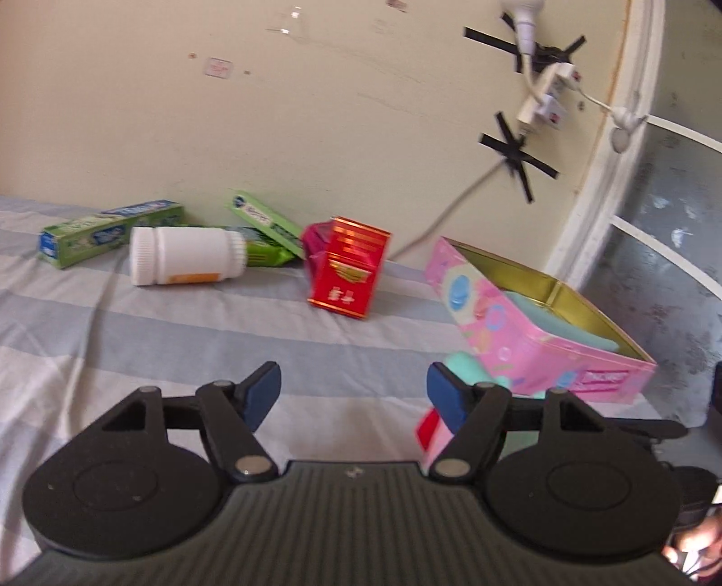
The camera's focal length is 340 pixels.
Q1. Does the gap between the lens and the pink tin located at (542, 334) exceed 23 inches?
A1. No

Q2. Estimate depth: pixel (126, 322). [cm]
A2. Around 20.8 centimeters

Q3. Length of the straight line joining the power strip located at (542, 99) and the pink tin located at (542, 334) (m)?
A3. Around 0.397 meters

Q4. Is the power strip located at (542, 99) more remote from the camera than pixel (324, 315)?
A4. Yes

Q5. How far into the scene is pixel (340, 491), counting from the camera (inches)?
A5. Around 2.1 inches

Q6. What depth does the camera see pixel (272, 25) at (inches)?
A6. Around 12.6 inches

